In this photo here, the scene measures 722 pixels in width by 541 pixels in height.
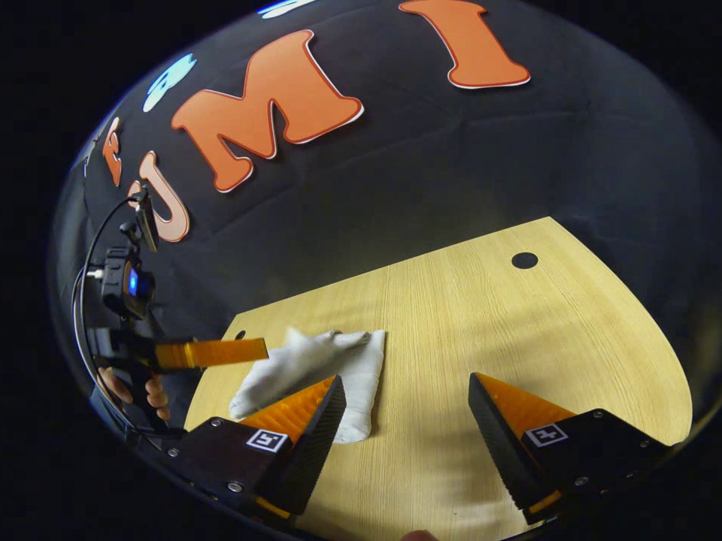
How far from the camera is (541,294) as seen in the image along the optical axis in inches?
12.40

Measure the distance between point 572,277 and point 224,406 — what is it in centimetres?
84.3

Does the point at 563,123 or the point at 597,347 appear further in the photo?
the point at 563,123

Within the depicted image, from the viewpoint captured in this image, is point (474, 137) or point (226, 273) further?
point (226, 273)

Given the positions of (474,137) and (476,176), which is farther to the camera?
(476,176)

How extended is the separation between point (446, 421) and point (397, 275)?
39.9 cm

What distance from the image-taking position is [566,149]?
29.0 centimetres

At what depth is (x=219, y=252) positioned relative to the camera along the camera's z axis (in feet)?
2.049

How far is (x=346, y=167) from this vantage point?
416 mm

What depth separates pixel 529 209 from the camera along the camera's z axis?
0.430 metres

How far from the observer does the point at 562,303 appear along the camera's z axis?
27.7 cm

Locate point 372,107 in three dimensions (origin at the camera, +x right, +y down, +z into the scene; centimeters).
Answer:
(0.5, -30.9, 31.5)

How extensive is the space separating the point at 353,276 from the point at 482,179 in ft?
1.443

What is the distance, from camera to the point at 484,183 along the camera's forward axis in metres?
0.405

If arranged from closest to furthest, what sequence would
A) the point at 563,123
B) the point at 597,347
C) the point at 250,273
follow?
the point at 597,347, the point at 563,123, the point at 250,273

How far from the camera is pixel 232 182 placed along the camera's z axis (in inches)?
17.35

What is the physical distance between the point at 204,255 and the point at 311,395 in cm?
71.0

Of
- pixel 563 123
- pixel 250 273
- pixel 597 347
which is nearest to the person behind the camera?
pixel 597 347

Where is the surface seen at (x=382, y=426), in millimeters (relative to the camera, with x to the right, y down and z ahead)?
(21, 268, 294)

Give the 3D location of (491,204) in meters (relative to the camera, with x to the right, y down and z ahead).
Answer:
(0.271, -0.165, 0.440)

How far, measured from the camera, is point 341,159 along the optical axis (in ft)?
1.320

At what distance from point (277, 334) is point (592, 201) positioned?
3.090ft

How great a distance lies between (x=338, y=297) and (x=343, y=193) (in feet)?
1.034
